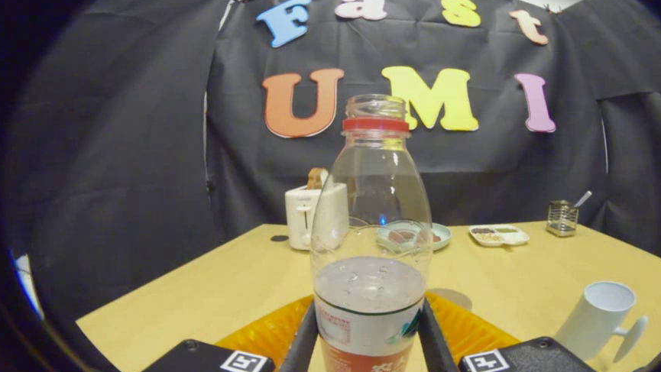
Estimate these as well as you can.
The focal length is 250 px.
The pale wooden table at column 526, row 284 appears at a camera distance of 0.304 m.
The depth of the white toaster at column 304, row 215 is 0.581 m.
From the divided white dish at column 497, row 234 to the bottle at column 371, row 253 it is 0.623 m.
Of the divided white dish at column 497, row 234 and the bottle at column 371, row 253, the one sitting further away is the divided white dish.
